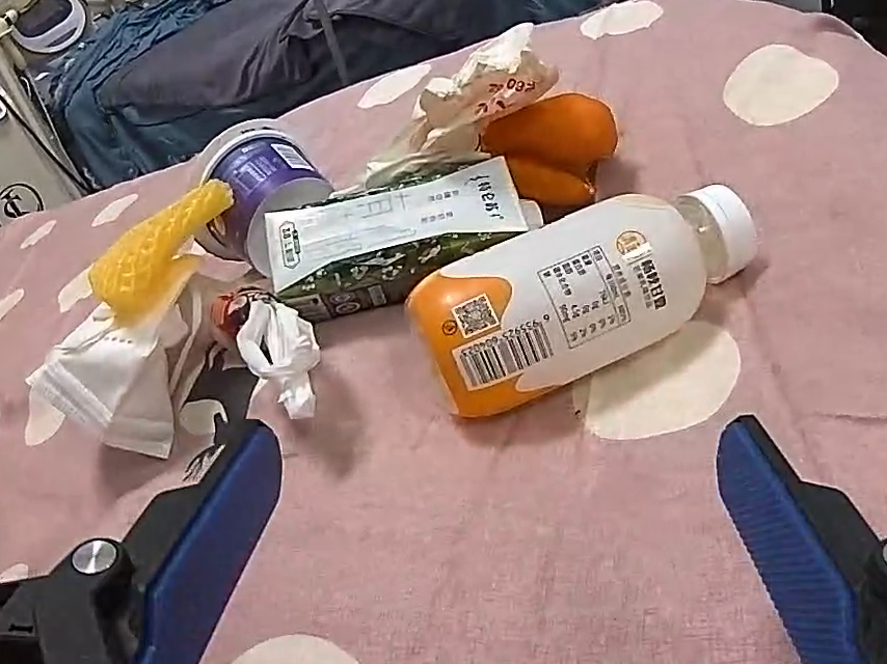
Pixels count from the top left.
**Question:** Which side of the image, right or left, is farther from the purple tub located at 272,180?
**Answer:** right

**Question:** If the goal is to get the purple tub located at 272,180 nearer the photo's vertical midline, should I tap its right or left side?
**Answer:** left

